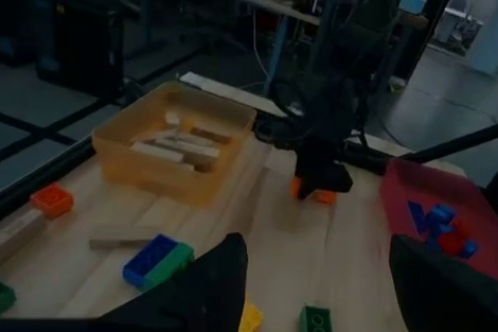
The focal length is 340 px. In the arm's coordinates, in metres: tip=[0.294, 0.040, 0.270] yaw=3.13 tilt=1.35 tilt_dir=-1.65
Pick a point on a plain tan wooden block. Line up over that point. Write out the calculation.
Plain tan wooden block: pixel (27, 227)
Going straight down, the gripper lands: below the image
Offset right in the image ≈ -0.249 m
Offset up in the image ≈ 0.214 m
Image right, in the arm's axes = (cos(yaw), sin(yaw)) = (cos(3.13), sin(3.13)) = (-1.000, 0.012)
Image up, in the arm's axes = (-sin(yaw), cos(yaw)) = (-0.012, -1.000)
Move = offset right * image right + offset up * image up = -0.249 * (-1.000, 0.012) + 0.214 * (-0.012, -1.000) = (0.246, -0.217) m
Goal = tip + move = (0.294, 0.040) + (0.246, -0.217) = (0.540, -0.177) m
Distance to move = sqrt(0.246^2 + (-0.217)^2) = 0.328 m
Lined up to begin with (within 0.02 m)? 0.328 >= 0.02, so no
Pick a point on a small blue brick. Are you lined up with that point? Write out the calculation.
Small blue brick: pixel (156, 249)
Going straight down, the gripper lands: below the image
Offset right in the image ≈ -0.109 m
Offset up in the image ≈ 0.217 m
Image right, in the arm's axes = (cos(yaw), sin(yaw)) = (cos(3.13), sin(3.13)) = (-1.000, 0.012)
Image up, in the arm's axes = (-sin(yaw), cos(yaw)) = (-0.012, -1.000)
Move = offset right * image right + offset up * image up = -0.109 * (-1.000, 0.012) + 0.217 * (-0.012, -1.000) = (0.106, -0.218) m
Goal = tip + move = (0.294, 0.040) + (0.106, -0.218) = (0.400, -0.178) m
Distance to move = sqrt(0.106^2 + (-0.218)^2) = 0.242 m
Lined up (within 0.02 m)? 0.242 >= 0.02, so no
